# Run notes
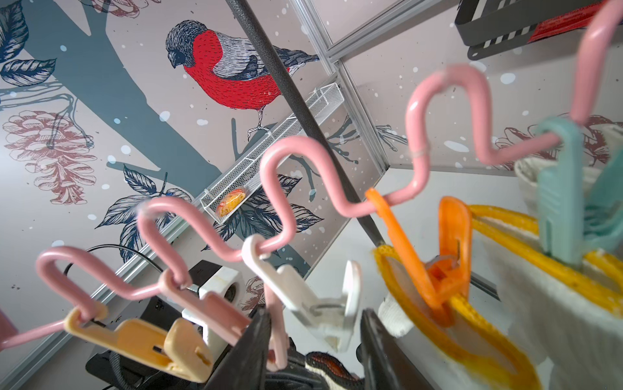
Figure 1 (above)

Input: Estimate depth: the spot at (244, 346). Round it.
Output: 7 cm
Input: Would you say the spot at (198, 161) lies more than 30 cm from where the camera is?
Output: yes
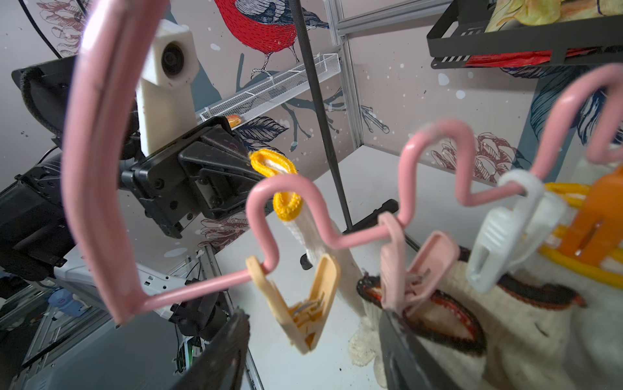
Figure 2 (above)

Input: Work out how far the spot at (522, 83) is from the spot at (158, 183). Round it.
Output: 70 cm
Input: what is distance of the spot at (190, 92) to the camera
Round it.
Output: 18 cm
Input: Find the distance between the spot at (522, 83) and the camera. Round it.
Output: 49 cm
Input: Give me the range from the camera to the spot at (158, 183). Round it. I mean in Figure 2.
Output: 16 cm
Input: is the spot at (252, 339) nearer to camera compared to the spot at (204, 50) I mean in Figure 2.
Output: yes
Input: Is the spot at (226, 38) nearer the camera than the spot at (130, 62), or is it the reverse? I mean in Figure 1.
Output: the spot at (130, 62)
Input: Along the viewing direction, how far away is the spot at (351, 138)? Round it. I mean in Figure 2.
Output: 99 cm
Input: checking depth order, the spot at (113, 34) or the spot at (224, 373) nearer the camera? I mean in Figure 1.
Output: the spot at (224, 373)
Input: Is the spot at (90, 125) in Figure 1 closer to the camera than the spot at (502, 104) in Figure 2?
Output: yes
